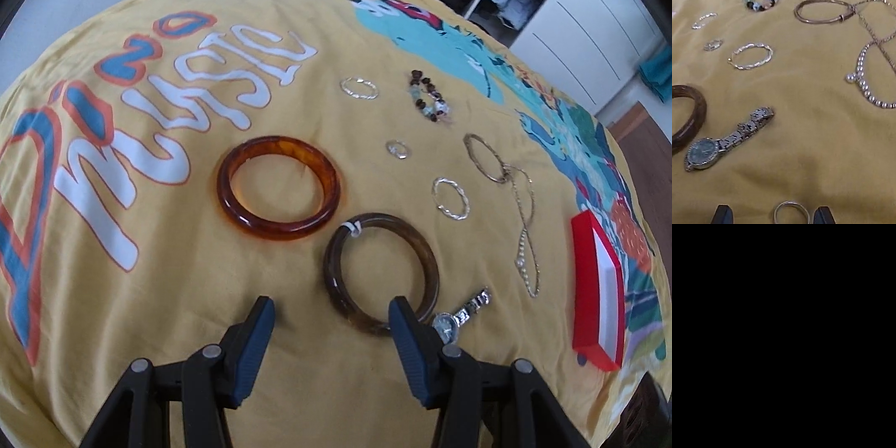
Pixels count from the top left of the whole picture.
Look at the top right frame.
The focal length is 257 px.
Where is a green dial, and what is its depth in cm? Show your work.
Position in the image: (702, 153)
Opposite edges: (689, 158), (716, 144)
Size in pixels = √((716 - 689)² + (158 - 144)²) = 30 px
Actual size ≈ 2.1 cm
Depth = focal length · actual size / size in pixels = 257 · 2.1 / 30 = 18.0 cm
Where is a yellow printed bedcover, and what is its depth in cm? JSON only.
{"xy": [850, 188], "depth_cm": 13.2}
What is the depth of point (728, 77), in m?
0.215
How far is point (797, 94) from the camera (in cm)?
18.4
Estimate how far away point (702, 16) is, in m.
0.310
